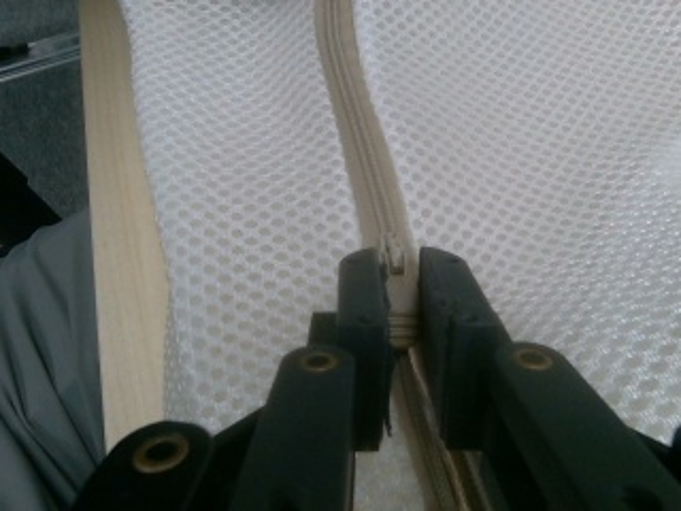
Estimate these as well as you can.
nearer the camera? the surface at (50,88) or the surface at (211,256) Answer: When the surface at (50,88) and the surface at (211,256) are compared by distance to the camera, the closer is the surface at (211,256).
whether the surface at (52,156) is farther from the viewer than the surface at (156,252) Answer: Yep
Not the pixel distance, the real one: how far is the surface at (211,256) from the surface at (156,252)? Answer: A string stretched from the surface at (211,256) to the surface at (156,252) would measure 6.3 cm.
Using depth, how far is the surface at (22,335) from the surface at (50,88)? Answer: The surface at (22,335) and the surface at (50,88) sit about 103.1 cm from each other.
